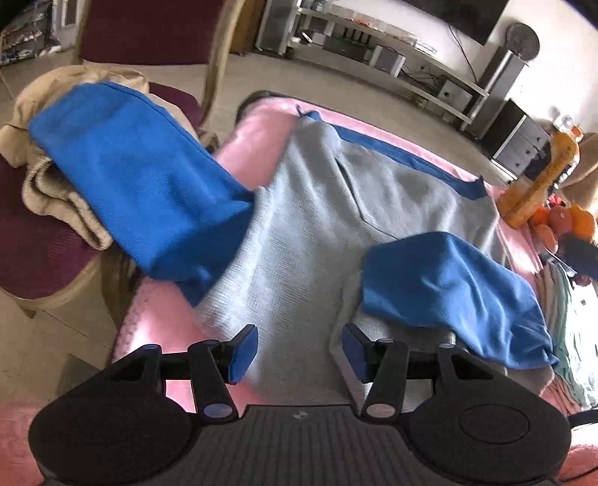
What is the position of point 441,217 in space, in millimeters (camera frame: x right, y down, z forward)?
(217, -75, 393)

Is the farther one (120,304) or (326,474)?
(120,304)

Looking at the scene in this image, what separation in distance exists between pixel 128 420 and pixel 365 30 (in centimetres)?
231.4

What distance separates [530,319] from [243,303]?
402 millimetres

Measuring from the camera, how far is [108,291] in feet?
0.76

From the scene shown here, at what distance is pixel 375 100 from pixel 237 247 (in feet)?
6.43

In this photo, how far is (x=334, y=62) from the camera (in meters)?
1.80

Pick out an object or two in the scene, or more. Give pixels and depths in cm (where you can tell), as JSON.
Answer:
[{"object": "orange drink bottle", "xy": [538, 179]}, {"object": "pink cover", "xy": [258, 123], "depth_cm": 41.4}, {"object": "blue hem band", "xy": [411, 157]}, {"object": "maroon chair", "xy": [45, 246]}, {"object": "grey sweatshirt", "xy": [299, 232], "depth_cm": 29.1}, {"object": "beige garment", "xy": [56, 186]}]

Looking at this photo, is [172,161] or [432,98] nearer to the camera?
[172,161]

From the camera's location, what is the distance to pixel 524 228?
500 mm

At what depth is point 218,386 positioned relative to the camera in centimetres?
7.1

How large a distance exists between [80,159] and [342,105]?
1616mm

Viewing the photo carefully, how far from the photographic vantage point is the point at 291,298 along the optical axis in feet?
0.81

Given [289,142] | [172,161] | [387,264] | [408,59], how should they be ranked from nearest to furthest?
1. [172,161]
2. [387,264]
3. [289,142]
4. [408,59]

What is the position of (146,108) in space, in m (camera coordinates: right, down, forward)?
(-0.165, -0.166, 0.227)

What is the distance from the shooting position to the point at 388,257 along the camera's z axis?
0.935 ft

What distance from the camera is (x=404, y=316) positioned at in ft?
0.78

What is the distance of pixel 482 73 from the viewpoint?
5.137 ft
